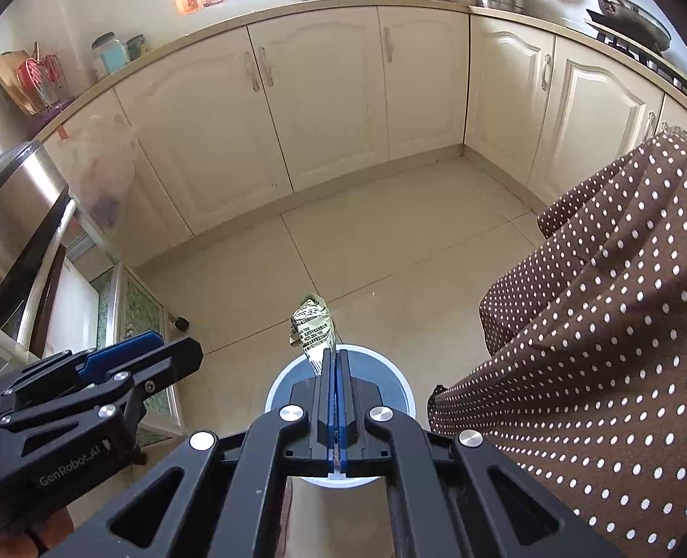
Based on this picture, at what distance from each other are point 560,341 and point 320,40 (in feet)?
3.128

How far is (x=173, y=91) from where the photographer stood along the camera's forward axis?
0.589 metres

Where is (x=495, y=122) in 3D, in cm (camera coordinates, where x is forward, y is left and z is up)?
(94.9, -64.7, 66.1)

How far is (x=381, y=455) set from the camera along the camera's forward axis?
65 mm

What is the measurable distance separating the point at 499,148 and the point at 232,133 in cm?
105.5

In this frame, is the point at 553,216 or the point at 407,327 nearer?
the point at 553,216

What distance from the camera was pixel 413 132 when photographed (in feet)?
3.495

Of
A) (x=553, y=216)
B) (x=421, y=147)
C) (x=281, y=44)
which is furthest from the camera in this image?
(x=421, y=147)

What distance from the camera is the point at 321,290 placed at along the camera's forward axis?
2.886ft

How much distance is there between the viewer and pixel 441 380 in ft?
2.195

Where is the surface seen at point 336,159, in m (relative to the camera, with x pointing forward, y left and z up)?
(1.029, 0.023, 0.460)

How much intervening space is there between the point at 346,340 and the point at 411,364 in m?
0.190

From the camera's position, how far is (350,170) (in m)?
1.098

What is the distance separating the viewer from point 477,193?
1.081m

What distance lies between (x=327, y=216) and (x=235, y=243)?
372 millimetres

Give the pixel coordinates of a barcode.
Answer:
(316, 363)

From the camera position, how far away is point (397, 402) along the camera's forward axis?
1.502 feet

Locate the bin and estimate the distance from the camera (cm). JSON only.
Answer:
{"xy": [281, 379], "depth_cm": 46.0}

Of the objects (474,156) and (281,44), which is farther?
(474,156)
